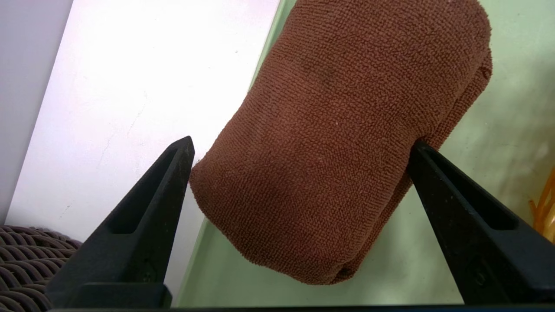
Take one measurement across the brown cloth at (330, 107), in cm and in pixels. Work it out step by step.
True size ≈ 6.7 cm
Opposite edges: (264, 61), (407, 161)
Size in pixels = √((407 − 264)² + (161 − 61)²) = 174 px
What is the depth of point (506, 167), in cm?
13.0
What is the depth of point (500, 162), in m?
0.131
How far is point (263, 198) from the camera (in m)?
0.103
